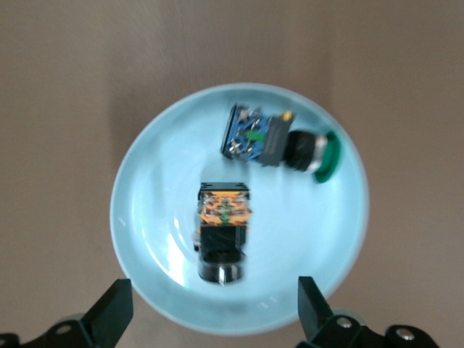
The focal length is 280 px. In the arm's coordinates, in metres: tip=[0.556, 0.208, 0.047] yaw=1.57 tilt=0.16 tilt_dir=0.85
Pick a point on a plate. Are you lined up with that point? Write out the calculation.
Plate: pixel (156, 182)
Where the gripper would land: (213, 258)
Gap right in the picture ~ -0.038 m
Gap up in the picture ~ 0.051 m
Picture right, in the arm's axes = (cos(yaw), sin(yaw)) = (cos(1.57), sin(1.57)) = (0.001, 1.000)
Picture up, in the arm's axes = (-sin(yaw), cos(yaw)) = (-1.000, 0.001)
Move = gap right * picture right + gap up * picture up = -0.038 * (0.001, 1.000) + 0.051 * (-1.000, 0.001) = (-0.051, -0.038) m
Target = tip + move = (0.556, 0.208) + (-0.051, -0.038) = (0.505, 0.170) m
Length of the move = sqrt((-0.051)**2 + (-0.038)**2) = 0.064 m
Lined up (within 0.02 m)? 0.064 >= 0.02, so no
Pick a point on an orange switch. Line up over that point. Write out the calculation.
Orange switch: pixel (223, 233)
Where the gripper would land: (213, 258)
Gap right in the picture ~ 0.008 m
Gap up in the picture ~ 0.017 m
Picture right, in the arm's axes = (cos(yaw), sin(yaw)) = (cos(1.57), sin(1.57)) = (0.001, 1.000)
Picture up, in the arm's axes = (-sin(yaw), cos(yaw)) = (-1.000, 0.001)
Move = gap right * picture right + gap up * picture up = 0.008 * (0.001, 1.000) + 0.017 * (-1.000, 0.001) = (-0.017, 0.008) m
Target = tip + move = (0.556, 0.208) + (-0.017, 0.008) = (0.539, 0.216) m
Length of the move = sqrt((-0.017)**2 + 0.008**2) = 0.019 m
Lined up to begin with (within 0.02 m)? 0.019 < 0.02, so yes
